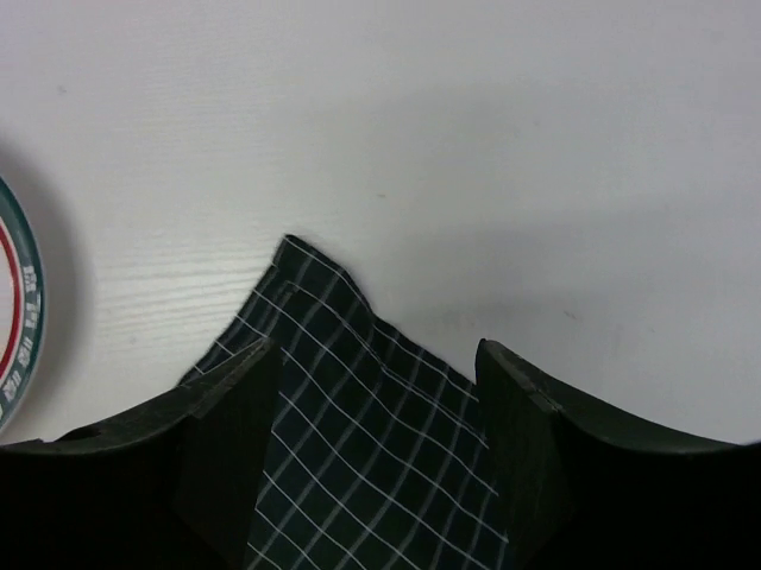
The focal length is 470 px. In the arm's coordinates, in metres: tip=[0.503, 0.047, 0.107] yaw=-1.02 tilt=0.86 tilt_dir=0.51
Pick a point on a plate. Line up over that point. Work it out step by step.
Plate: at (21, 287)
Where the gripper would land: (371, 325)
Error right in the image ≈ -0.173 m
Error up in the image ≈ 0.020 m
Image right, in the arm's axes = (cos(yaw), sin(yaw)) = (cos(-1.02), sin(-1.02)) = (0.523, -0.852)
Image up, in the arm's axes = (-sin(yaw), cos(yaw)) = (0.852, 0.523)
Move = error right * image right + error up * image up = -0.173 * (0.523, -0.852) + 0.020 * (0.852, 0.523) = (-0.073, 0.158) m
Target = tip + move = (0.503, 0.047) + (-0.073, 0.158) = (0.430, 0.205) m
Distance to move = sqrt((-0.073)^2 + 0.158^2) = 0.174 m
Lined up before moving (within 0.02 m)? 0.174 >= 0.02, so no
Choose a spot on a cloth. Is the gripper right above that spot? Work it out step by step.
Cloth: at (378, 475)
Where the gripper would land: (371, 325)
Error right in the image ≈ 0.003 m
Error up in the image ≈ -0.078 m
Image right, in the arm's axes = (cos(yaw), sin(yaw)) = (cos(-1.02), sin(-1.02)) = (0.523, -0.852)
Image up, in the arm's axes = (-sin(yaw), cos(yaw)) = (0.852, 0.523)
Move = error right * image right + error up * image up = 0.003 * (0.523, -0.852) + (-0.078) * (0.852, 0.523) = (-0.065, -0.043) m
Target = tip + move = (0.503, 0.047) + (-0.065, -0.043) = (0.438, 0.004) m
Distance to move = sqrt((-0.065)^2 + (-0.043)^2) = 0.078 m
Lined up (within 0.02 m)? 0.078 >= 0.02, so no
